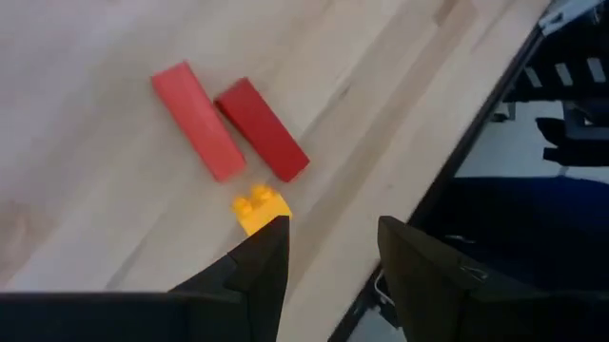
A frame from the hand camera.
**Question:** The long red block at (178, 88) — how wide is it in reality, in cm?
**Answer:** Around 2.3 centimeters across.

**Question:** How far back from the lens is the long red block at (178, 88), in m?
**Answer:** I'd say 0.182 meters.

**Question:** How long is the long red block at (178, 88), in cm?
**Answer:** 7.4 centimeters.

